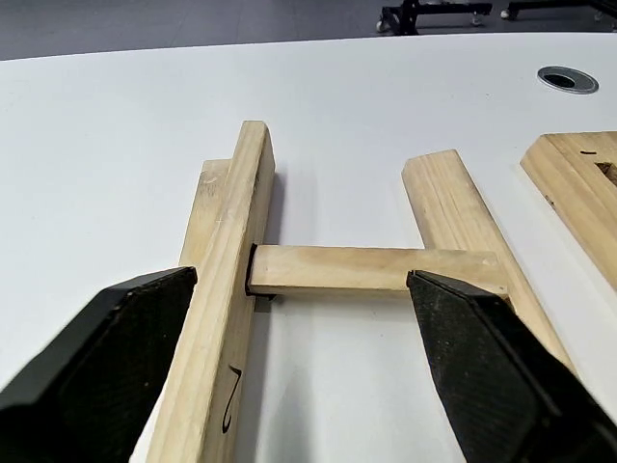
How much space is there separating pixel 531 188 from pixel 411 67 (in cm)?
20.3

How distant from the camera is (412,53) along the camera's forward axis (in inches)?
13.59

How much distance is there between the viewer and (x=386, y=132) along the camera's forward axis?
260mm

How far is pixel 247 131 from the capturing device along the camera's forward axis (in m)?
0.206

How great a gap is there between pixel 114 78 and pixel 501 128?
0.404 metres

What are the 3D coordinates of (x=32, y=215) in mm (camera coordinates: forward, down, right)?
(214, -27, -202)

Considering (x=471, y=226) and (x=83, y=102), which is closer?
(x=471, y=226)

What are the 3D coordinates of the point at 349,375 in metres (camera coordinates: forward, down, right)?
(0.144, 0.061, 0.020)

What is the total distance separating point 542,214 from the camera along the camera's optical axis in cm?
19.7

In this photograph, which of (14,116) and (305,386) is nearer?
(305,386)

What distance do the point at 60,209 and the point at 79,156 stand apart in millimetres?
64

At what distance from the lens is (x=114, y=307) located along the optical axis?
61 millimetres

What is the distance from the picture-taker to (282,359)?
150mm

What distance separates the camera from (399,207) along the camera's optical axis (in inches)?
8.16

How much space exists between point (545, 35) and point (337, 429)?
0.515 m

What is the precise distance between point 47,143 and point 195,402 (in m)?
0.295

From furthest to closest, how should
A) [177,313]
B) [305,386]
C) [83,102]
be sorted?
[83,102], [305,386], [177,313]

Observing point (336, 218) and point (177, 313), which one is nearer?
point (177, 313)

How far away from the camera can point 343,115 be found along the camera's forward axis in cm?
27.8

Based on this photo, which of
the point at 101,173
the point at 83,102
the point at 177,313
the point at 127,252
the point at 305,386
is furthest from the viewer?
the point at 83,102

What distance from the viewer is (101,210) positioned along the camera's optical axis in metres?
0.214

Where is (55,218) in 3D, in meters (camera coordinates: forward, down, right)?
(0.211, -0.025, -0.182)

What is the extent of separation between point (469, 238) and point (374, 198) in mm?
72
